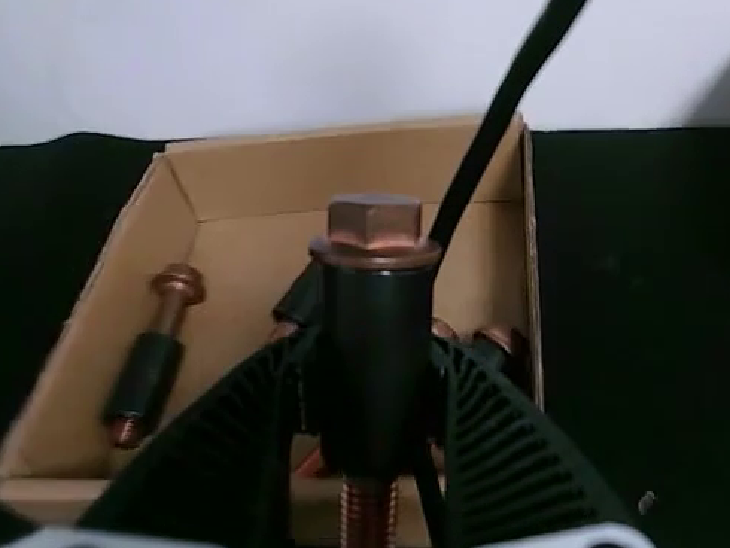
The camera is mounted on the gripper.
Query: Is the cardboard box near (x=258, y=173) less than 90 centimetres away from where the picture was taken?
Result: Yes
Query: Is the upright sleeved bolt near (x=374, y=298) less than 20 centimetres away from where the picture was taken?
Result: Yes
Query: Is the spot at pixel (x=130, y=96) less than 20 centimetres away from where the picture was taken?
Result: No
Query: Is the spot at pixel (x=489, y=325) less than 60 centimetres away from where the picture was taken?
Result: Yes
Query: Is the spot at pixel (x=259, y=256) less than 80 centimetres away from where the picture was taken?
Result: Yes
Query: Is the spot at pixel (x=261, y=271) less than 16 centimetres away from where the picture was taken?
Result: No
